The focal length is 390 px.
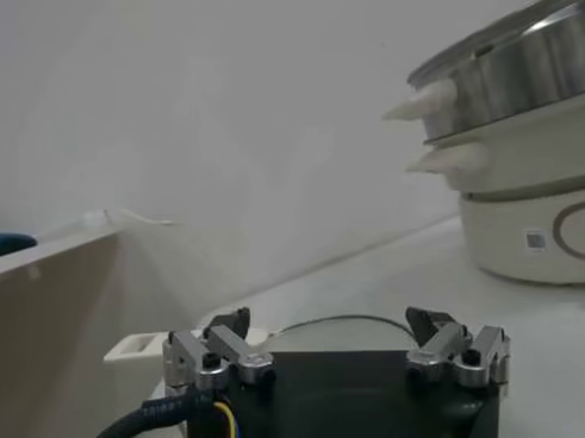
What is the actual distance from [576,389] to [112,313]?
2.491ft

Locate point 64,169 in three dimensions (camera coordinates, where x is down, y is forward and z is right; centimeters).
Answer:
(-9.2, 74.3, -42.3)

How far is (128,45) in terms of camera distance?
70.5cm

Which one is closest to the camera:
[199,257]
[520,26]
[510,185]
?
[520,26]

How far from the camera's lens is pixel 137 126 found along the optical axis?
0.72 m

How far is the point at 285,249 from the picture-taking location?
730 mm

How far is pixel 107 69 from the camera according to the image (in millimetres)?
714

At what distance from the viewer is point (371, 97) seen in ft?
2.25

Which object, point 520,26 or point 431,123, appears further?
point 431,123

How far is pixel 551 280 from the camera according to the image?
1.064 feet

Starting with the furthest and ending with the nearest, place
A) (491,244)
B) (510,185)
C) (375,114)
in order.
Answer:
(375,114) → (491,244) → (510,185)

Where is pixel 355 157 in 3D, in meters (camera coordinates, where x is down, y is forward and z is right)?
(-0.110, 0.700, 0.114)

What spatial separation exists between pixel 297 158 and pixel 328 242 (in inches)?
6.38

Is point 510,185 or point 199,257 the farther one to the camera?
point 199,257

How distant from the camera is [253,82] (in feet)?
2.29

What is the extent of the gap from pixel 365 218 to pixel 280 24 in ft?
1.22

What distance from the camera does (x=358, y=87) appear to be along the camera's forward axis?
2.247ft

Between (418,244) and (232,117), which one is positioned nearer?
(418,244)

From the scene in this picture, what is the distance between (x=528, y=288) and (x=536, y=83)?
0.19 meters

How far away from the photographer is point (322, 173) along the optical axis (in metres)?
0.71

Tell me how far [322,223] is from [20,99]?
0.60 meters

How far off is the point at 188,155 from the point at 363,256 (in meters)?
0.36

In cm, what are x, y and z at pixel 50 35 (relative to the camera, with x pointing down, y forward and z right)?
(-32.8, 71.4, -43.2)
